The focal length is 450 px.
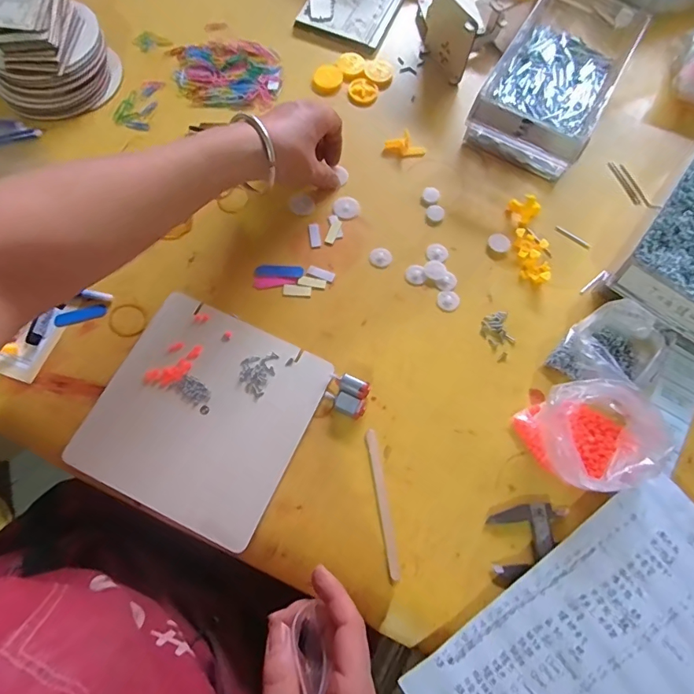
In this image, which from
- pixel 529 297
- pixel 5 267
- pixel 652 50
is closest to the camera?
pixel 5 267

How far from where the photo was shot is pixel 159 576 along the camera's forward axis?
0.414m

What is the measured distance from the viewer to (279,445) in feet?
1.314

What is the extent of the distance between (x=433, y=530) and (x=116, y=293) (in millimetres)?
371

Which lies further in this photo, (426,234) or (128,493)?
(426,234)

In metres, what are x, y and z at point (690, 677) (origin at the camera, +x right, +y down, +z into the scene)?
(0.258, 0.248, 0.344)

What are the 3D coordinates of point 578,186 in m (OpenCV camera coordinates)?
(0.264, -0.183, 0.519)

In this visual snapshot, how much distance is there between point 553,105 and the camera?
54.0 centimetres

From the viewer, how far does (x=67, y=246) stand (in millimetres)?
299

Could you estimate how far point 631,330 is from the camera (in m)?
0.436

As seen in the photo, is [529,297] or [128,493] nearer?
[128,493]

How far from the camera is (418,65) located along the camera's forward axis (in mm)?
572

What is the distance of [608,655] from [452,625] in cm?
11.7

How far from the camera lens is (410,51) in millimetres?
581

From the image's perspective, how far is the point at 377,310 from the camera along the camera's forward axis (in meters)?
0.454

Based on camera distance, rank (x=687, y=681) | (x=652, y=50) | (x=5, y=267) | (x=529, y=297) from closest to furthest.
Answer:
(x=5, y=267), (x=687, y=681), (x=529, y=297), (x=652, y=50)

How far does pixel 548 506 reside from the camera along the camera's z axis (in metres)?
0.392

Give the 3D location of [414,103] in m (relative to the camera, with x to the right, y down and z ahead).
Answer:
(0.081, -0.294, 0.549)

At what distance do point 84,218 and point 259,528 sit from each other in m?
0.267

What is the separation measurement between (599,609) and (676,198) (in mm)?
399

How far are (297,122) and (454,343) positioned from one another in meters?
0.251

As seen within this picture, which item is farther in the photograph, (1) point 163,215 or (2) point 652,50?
(2) point 652,50

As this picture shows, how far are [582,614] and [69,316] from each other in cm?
51.6
